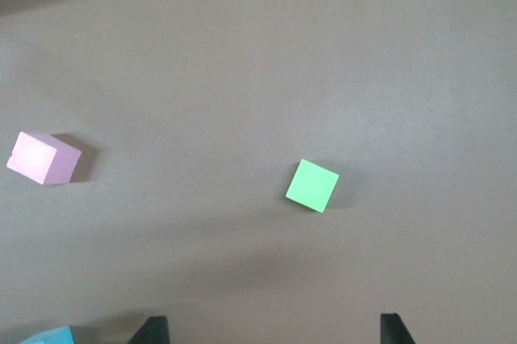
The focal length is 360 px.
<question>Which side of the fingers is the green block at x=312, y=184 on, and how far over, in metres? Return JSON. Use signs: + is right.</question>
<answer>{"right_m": 0.033}</answer>
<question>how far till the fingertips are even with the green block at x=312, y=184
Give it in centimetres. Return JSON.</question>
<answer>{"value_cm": 36.8}</answer>
